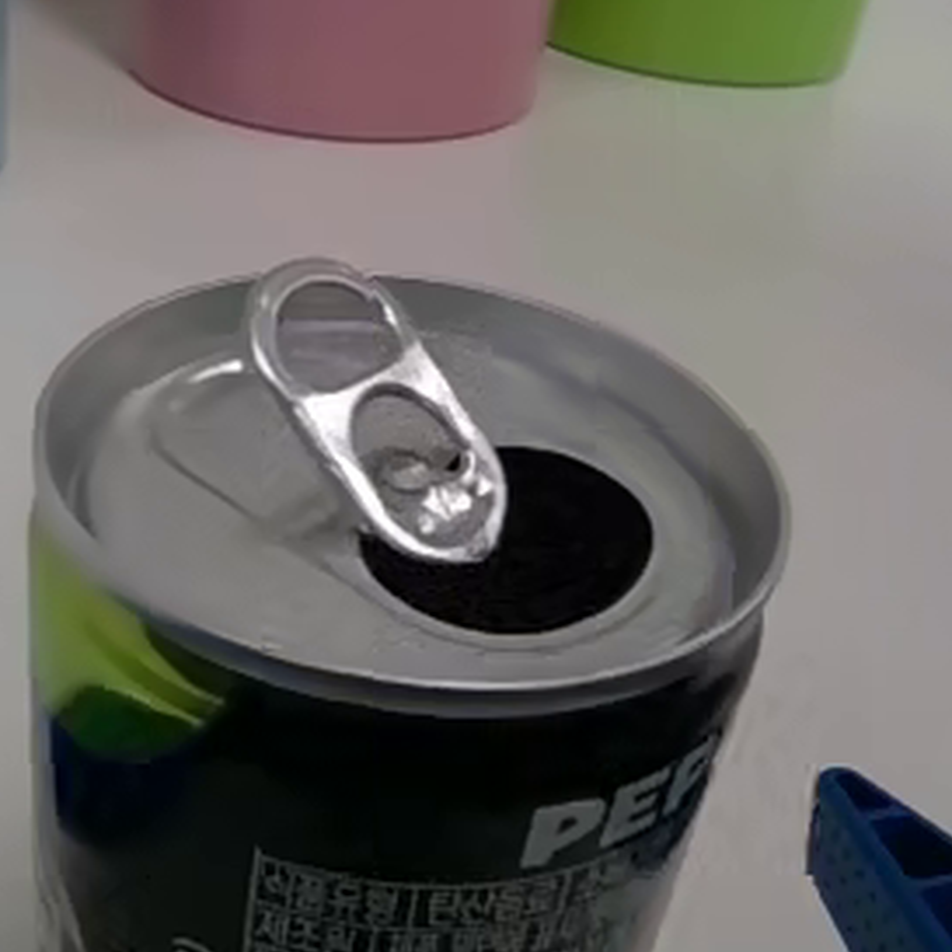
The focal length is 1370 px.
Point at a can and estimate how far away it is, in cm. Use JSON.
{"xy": [371, 734], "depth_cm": 7.9}
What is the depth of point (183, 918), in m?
0.090
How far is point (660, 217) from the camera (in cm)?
42.1
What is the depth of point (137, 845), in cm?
9.0
